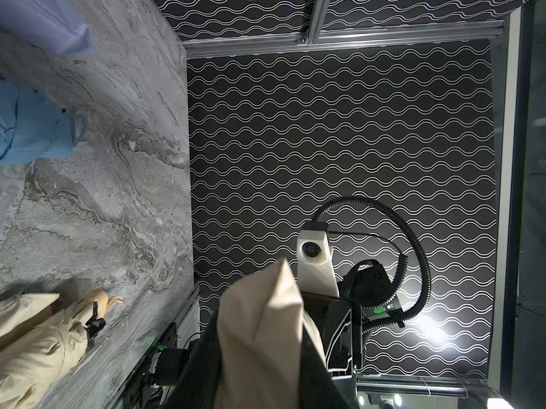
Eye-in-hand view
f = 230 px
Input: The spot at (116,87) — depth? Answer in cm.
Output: roughly 36.8 cm
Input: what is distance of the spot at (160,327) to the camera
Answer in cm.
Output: roughly 53.3 cm
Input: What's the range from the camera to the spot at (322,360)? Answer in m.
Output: roughly 0.070 m
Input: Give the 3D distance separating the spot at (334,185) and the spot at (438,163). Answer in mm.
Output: roughly 315 mm
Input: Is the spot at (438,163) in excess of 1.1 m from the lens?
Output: no
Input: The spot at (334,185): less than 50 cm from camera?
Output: no
